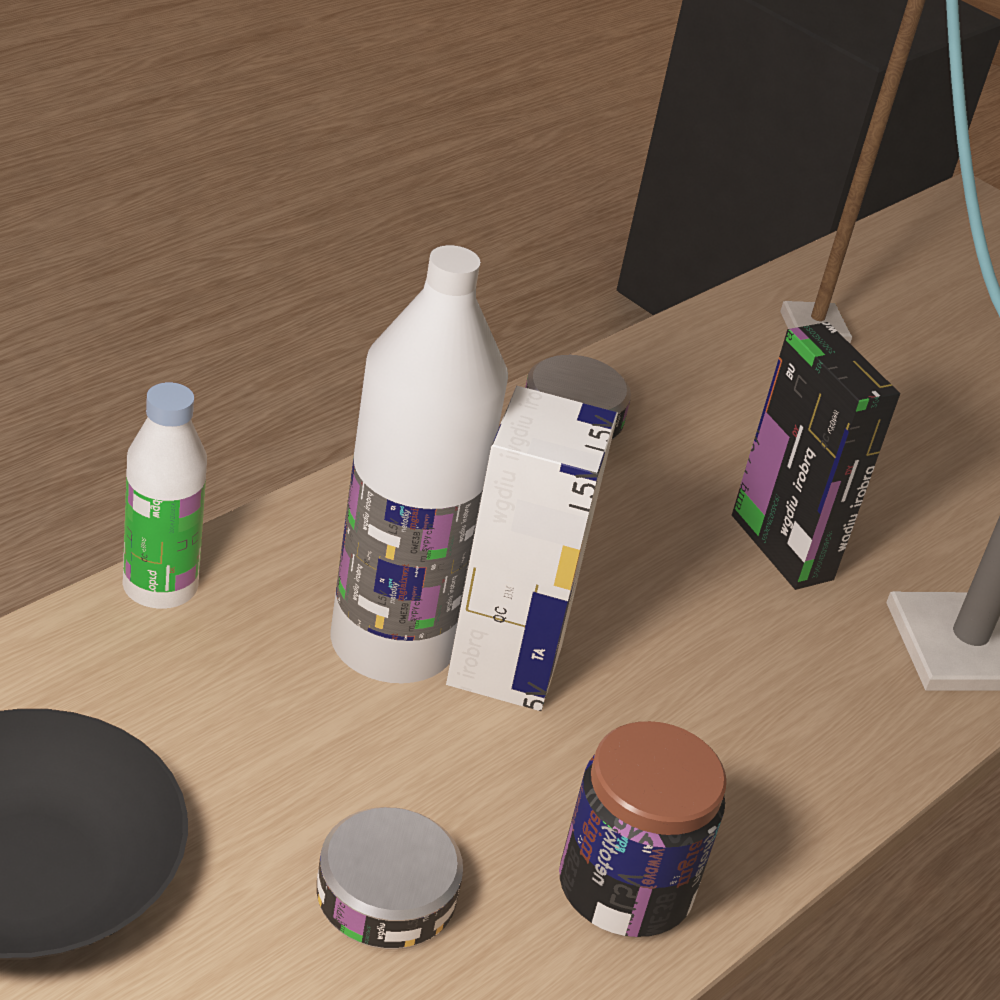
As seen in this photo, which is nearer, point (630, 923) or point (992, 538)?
point (630, 923)

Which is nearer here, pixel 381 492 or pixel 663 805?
pixel 663 805

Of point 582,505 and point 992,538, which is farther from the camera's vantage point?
point 992,538

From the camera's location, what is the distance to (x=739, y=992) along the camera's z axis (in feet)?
6.586

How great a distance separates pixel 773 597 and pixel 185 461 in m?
0.456

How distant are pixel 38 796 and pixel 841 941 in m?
1.182

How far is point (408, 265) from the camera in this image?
3005 mm

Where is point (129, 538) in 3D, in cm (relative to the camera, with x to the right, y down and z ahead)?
(-24.9, 2.6, 127.0)

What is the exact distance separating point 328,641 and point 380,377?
0.237 meters

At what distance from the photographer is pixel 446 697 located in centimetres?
127.4

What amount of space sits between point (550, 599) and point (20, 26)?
8.382ft

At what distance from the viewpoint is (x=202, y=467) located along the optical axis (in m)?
1.241

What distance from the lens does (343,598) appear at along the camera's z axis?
4.130 feet

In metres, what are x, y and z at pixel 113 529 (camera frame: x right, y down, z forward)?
(-0.495, 0.038, 2.418)

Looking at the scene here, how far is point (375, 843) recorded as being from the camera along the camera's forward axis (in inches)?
44.18

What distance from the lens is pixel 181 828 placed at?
3.621 ft

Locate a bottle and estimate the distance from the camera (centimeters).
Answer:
(164,502), 123.8 centimeters

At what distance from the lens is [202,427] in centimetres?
260.7
